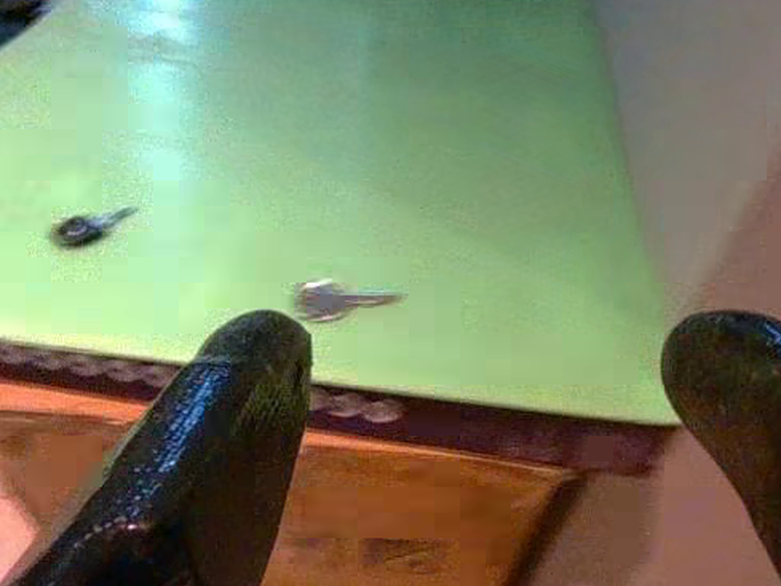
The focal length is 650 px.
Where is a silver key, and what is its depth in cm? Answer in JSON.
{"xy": [336, 300], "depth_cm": 32.6}
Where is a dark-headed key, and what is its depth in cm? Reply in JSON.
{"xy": [90, 227], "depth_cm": 33.3}
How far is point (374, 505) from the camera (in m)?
0.338
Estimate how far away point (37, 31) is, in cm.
46.8
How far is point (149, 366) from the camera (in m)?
0.291
